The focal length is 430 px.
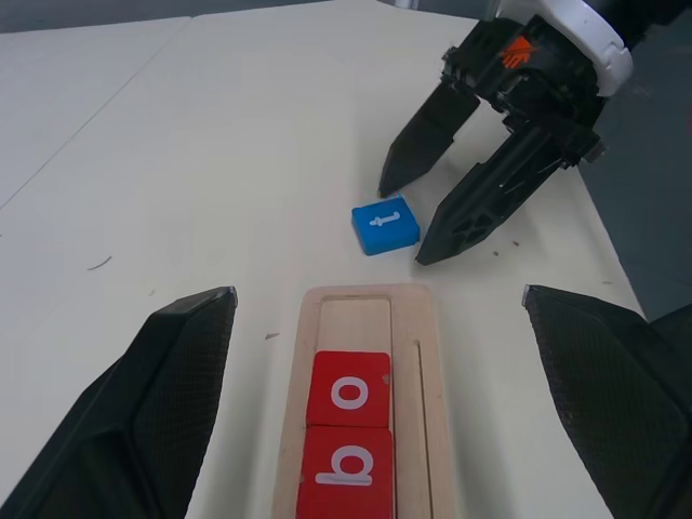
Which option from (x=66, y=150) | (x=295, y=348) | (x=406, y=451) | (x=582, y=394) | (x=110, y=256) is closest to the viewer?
(x=582, y=394)

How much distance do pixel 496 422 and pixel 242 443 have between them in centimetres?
10.4

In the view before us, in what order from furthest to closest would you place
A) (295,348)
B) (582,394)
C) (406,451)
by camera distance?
1. (295,348)
2. (406,451)
3. (582,394)

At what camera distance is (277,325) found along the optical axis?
21.6cm

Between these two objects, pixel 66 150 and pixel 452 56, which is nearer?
pixel 452 56

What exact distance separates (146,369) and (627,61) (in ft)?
0.652

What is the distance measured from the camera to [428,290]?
0.707ft

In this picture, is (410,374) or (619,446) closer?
(619,446)

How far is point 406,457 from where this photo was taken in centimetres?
15.5

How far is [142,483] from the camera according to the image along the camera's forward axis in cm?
6.1

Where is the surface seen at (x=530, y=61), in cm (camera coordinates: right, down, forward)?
(7.4, -8.1, 16.9)

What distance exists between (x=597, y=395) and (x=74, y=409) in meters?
0.085

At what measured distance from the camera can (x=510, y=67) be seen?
6.87 inches

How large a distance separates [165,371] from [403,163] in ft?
0.722

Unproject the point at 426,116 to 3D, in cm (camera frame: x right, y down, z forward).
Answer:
(4.5, -8.2, 23.9)

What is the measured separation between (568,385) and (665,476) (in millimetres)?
25

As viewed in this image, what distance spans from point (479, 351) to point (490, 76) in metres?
0.124

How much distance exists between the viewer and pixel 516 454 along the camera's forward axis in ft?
0.535

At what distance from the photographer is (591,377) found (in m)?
0.077

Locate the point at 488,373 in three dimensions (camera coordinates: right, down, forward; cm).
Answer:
(6.2, 4.9, 18.8)

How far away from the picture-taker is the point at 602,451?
0.074 m

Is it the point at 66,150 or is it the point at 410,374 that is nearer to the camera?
the point at 410,374

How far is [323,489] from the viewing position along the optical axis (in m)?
0.141
